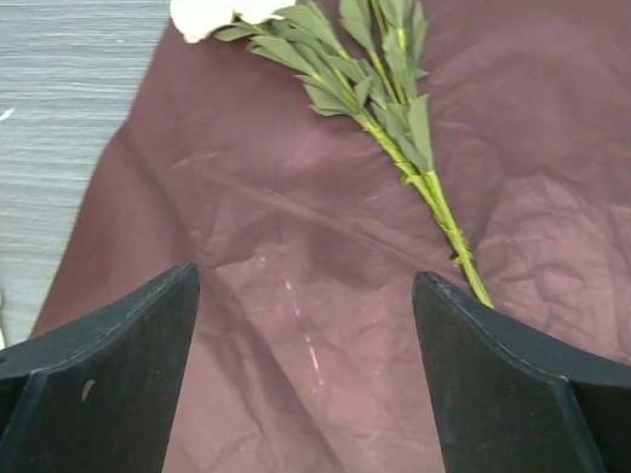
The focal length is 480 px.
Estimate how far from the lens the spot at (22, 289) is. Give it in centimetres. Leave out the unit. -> 35.0
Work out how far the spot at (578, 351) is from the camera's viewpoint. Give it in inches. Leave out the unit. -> 3.4
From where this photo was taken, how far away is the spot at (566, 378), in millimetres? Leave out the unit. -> 67
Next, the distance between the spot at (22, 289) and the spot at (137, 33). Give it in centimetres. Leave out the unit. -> 20.9
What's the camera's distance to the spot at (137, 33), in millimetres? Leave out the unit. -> 345
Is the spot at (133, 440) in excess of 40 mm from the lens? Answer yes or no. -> Yes.
